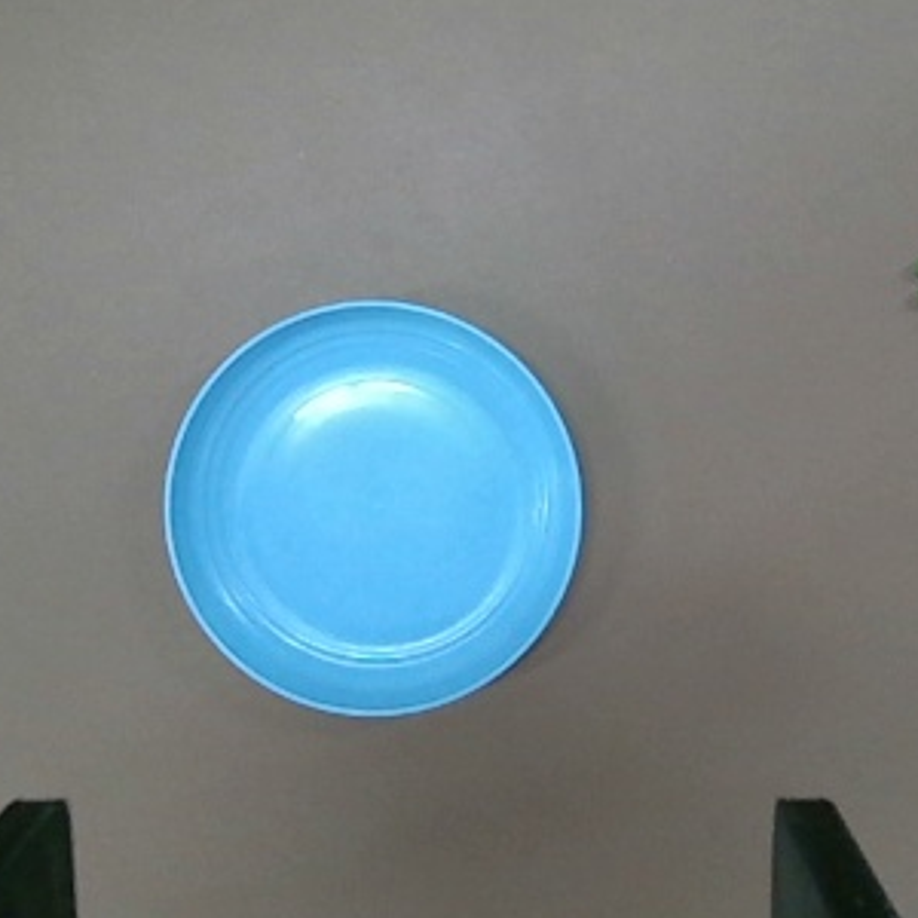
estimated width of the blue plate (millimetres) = 200
